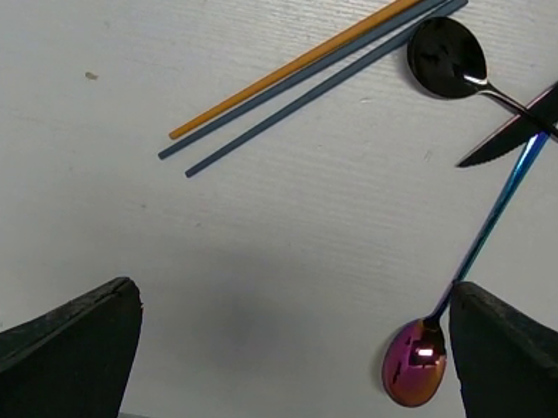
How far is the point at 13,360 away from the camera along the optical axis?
9.1 centimetres

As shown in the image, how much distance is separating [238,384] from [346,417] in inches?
2.92

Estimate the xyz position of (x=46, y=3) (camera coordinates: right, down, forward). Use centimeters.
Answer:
(-12.9, -11.4, 32.2)

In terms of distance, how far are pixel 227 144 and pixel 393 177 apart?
0.328 feet

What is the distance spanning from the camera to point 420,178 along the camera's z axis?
1.084 feet

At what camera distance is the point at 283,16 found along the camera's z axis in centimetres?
31.8

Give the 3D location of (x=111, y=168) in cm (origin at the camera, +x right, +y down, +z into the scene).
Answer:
(-9.8, -2.4, 33.7)

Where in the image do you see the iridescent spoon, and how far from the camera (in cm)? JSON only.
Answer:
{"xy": [416, 360], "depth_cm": 32.7}

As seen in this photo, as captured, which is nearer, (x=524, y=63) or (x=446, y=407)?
(x=524, y=63)

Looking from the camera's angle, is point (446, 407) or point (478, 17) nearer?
point (478, 17)

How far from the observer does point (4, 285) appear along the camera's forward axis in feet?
1.157

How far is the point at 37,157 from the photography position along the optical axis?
1.107ft

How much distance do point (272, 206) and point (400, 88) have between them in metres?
0.102

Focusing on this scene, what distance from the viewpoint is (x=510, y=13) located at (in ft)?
1.025

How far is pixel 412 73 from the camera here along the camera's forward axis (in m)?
0.320

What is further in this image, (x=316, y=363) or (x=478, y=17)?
(x=316, y=363)

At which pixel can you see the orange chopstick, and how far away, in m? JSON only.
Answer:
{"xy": [316, 54], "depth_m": 0.319}

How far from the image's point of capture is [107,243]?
0.345 m

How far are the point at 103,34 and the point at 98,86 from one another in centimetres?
2.8

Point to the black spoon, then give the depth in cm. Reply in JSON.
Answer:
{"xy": [450, 57], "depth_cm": 30.3}
